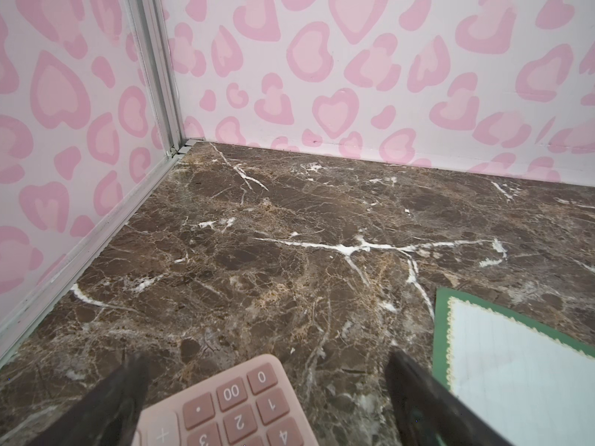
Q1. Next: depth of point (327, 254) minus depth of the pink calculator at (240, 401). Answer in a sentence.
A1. Behind the pink calculator at (240, 401), at a greater camera distance, sits point (327, 254), by 119 millimetres.

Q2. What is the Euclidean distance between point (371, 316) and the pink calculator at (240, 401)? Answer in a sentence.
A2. The vector from point (371, 316) to the pink calculator at (240, 401) has a length of 127 millimetres.

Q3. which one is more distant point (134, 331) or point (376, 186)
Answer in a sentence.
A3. Measured from the camera, the farther of point (134, 331) and point (376, 186) is point (376, 186).

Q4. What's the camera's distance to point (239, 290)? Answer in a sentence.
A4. The camera is separated from point (239, 290) by 229 millimetres.

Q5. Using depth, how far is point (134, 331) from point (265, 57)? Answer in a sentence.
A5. The distance of point (134, 331) from point (265, 57) is about 386 millimetres.

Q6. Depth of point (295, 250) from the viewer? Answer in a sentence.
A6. In this image, the depth of point (295, 250) is roughly 272 millimetres.

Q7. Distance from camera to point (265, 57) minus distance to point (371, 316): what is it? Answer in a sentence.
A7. The camera's distance to point (265, 57) is greater than its distance to point (371, 316) by 155 millimetres.

